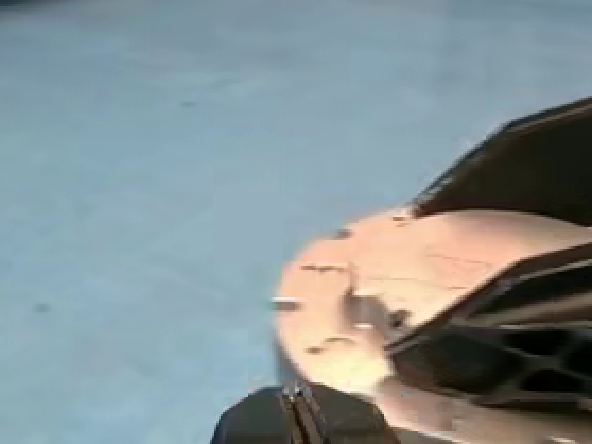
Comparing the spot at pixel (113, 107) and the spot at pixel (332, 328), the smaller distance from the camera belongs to the spot at pixel (332, 328).
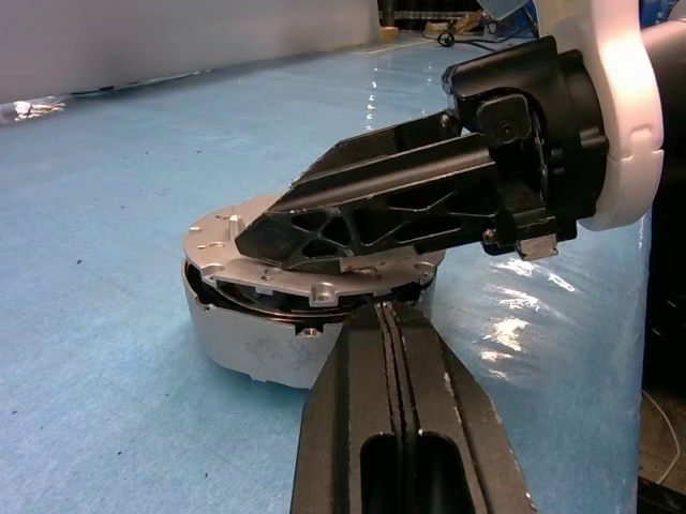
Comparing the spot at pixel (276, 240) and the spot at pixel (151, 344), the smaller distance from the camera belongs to the spot at pixel (276, 240).
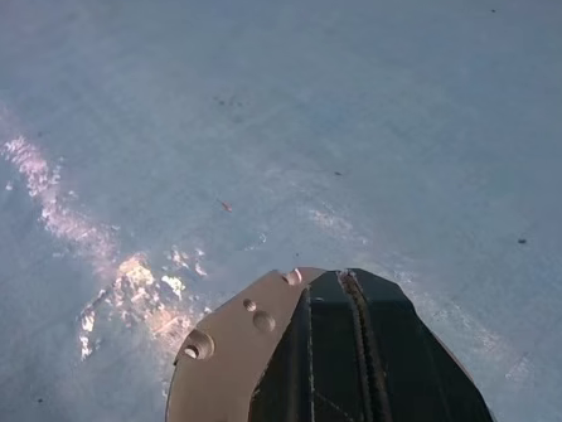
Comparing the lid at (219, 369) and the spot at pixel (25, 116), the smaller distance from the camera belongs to the lid at (219, 369).
